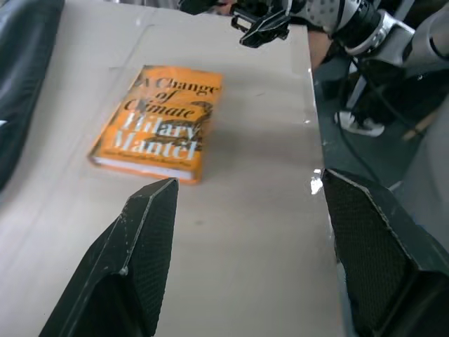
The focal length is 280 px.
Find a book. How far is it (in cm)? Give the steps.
Location: (155, 133)
Edge pixels: (116, 109), (209, 131)
Size in the image = √((209 − 116)² + (131 − 109)²) = 96 px
True size ≈ 14.4 cm
Distance from the camera = focal length × true size ÷ size in the image = 280 × 14.4 ÷ 96 = 42.0 cm
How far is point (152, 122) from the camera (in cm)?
39.7
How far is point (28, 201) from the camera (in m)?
0.351
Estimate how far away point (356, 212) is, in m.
0.077
